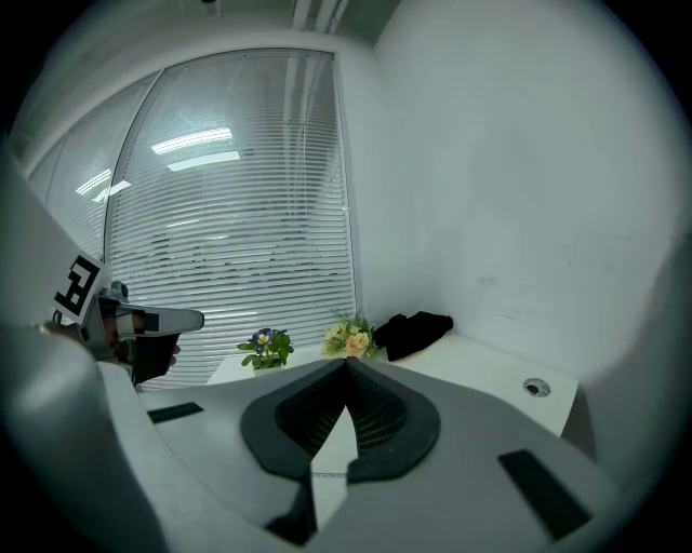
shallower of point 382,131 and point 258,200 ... Point 258,200.
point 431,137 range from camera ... 46.6 cm.
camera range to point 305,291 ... 57.9 cm.
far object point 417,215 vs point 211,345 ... Point 417,215.
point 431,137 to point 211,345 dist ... 112.0 cm.
